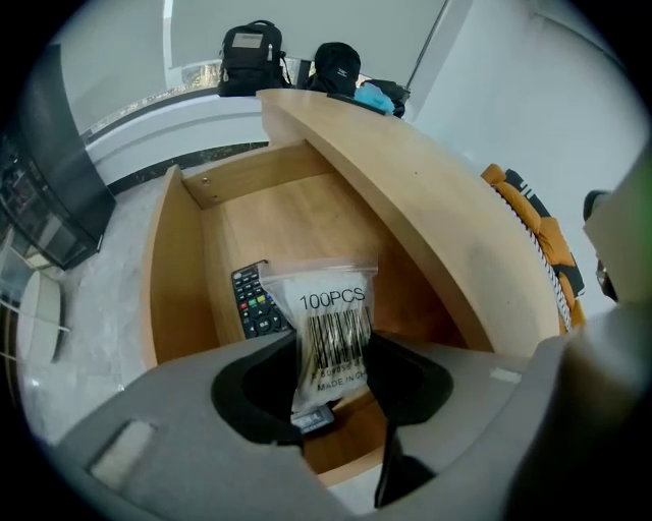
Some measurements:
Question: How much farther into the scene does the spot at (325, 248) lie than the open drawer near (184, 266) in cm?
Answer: ~7.3 centimeters

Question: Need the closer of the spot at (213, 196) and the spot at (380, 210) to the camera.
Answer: the spot at (380, 210)

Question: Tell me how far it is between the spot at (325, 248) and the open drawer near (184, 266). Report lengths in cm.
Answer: ~16.8 centimeters

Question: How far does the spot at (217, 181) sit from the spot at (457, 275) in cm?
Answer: ~29.2 centimeters

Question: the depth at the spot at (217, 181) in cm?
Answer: ~18.5 centimeters

